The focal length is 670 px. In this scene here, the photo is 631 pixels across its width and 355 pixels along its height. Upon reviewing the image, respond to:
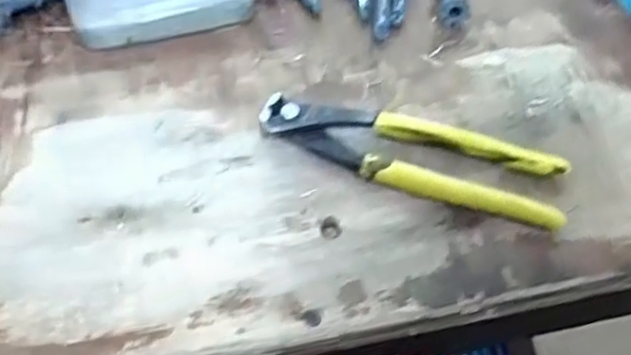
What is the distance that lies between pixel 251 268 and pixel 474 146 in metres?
0.14

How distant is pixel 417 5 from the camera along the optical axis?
1.541ft

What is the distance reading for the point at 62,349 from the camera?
0.28m

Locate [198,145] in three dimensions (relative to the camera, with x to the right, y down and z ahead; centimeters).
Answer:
(-6.5, -1.8, 36.9)

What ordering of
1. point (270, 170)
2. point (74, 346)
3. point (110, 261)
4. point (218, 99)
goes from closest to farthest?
point (74, 346) < point (110, 261) < point (270, 170) < point (218, 99)

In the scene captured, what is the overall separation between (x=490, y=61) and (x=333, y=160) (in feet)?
0.46

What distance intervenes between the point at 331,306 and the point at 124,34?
224mm

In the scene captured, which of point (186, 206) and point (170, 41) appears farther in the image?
point (170, 41)

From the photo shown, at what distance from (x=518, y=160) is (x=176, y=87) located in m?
0.20

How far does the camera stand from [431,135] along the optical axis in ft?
1.22

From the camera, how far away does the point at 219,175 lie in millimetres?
356

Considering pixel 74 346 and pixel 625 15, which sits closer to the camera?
pixel 74 346

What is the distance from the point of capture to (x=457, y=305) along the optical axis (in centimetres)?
31.1

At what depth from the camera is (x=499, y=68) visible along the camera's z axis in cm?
42.4

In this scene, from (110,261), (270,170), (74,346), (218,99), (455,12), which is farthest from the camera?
(455,12)

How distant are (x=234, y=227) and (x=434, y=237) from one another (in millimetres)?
101

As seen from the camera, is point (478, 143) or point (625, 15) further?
point (625, 15)

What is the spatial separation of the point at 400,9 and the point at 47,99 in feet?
0.76

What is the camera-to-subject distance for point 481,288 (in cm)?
31.6

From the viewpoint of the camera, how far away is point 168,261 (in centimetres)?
32.2

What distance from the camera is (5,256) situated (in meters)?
0.32

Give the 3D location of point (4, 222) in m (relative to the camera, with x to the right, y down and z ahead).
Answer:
(-0.153, 0.022, 0.328)

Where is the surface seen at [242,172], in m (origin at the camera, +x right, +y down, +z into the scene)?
(-0.039, -0.003, 0.358)
